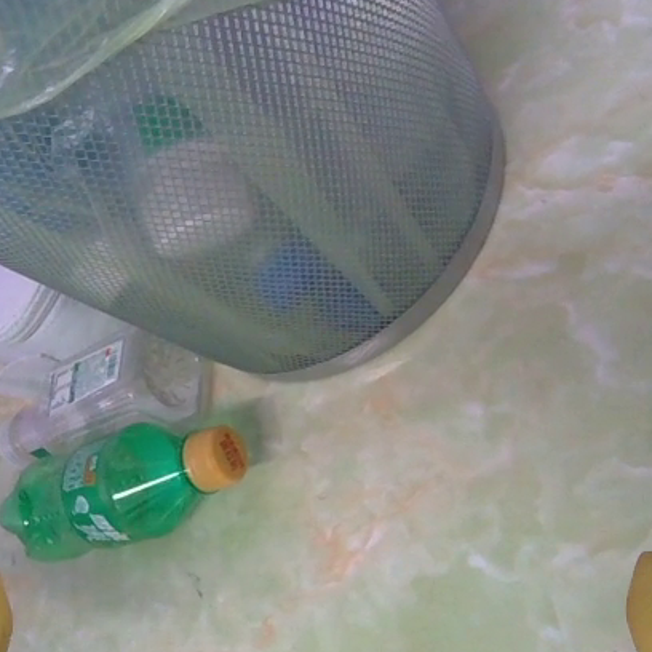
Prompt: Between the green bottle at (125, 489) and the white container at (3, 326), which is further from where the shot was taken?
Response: I think the white container.

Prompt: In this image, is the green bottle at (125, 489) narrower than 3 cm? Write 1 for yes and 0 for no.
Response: 0

